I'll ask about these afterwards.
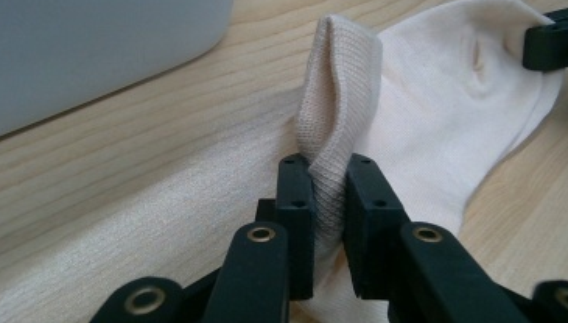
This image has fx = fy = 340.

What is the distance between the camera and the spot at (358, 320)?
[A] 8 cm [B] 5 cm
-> [A] 8 cm
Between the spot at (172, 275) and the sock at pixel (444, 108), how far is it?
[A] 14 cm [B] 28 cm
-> [A] 14 cm
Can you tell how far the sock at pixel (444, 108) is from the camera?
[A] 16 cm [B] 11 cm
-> [A] 16 cm
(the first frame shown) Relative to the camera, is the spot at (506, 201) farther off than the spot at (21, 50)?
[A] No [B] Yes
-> [B] Yes
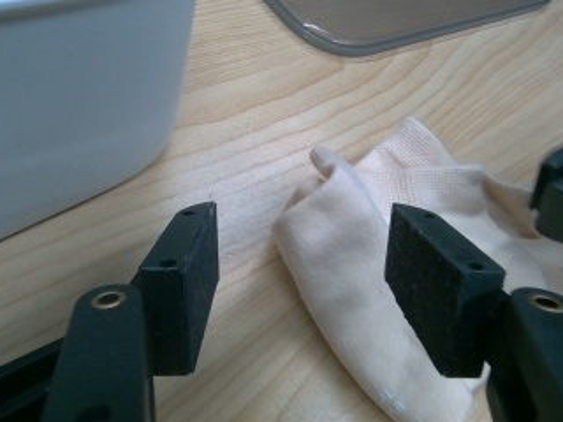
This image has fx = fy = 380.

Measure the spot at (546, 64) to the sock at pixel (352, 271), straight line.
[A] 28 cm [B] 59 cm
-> [A] 28 cm
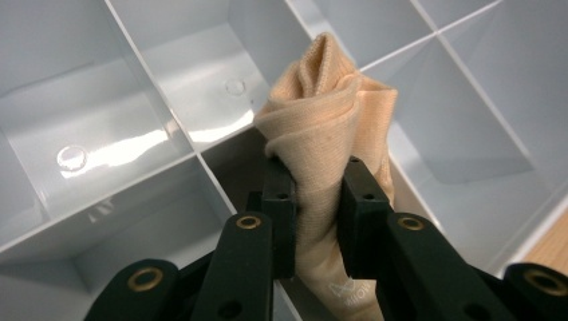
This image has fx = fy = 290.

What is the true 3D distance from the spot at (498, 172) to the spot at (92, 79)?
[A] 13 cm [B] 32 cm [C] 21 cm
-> [C] 21 cm
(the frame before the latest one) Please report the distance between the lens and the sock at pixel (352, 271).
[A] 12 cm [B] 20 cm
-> [A] 12 cm
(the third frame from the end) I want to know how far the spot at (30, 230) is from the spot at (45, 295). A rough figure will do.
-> 2 cm
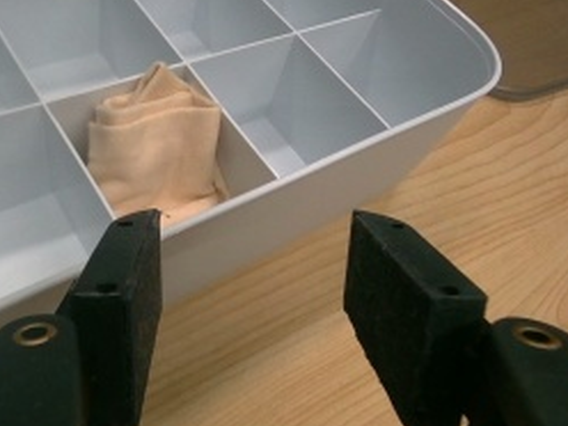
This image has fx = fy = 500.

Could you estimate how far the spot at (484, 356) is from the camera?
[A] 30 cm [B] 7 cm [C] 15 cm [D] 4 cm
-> [B] 7 cm
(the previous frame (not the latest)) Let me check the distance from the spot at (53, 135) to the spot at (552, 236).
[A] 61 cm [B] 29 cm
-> [B] 29 cm
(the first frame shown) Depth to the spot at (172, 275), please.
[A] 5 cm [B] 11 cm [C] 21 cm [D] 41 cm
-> [B] 11 cm
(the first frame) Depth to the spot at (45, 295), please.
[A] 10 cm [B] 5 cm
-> [A] 10 cm
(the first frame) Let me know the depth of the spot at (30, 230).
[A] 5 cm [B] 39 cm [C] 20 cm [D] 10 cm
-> [D] 10 cm
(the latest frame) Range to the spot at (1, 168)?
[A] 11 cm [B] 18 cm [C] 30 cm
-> [B] 18 cm
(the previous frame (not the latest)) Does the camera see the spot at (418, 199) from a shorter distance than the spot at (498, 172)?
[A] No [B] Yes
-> [B] Yes
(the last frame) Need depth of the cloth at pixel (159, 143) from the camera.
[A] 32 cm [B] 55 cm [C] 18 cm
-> [C] 18 cm
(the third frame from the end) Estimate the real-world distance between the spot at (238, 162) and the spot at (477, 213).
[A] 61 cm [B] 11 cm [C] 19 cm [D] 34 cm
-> [B] 11 cm
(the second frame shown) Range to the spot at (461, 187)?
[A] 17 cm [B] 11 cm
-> [A] 17 cm
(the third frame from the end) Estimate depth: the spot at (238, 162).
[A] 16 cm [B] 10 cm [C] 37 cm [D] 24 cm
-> [A] 16 cm
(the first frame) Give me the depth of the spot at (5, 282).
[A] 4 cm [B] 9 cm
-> [B] 9 cm
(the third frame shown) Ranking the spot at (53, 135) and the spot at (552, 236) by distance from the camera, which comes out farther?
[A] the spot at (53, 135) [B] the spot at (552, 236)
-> [B] the spot at (552, 236)
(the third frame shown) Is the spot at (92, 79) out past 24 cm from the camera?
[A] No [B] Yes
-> [A] No
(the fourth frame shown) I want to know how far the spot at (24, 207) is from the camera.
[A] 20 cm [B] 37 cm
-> [A] 20 cm
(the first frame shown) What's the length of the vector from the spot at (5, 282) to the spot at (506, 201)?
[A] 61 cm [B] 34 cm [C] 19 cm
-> [C] 19 cm
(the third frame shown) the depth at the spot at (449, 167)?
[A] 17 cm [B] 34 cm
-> [A] 17 cm
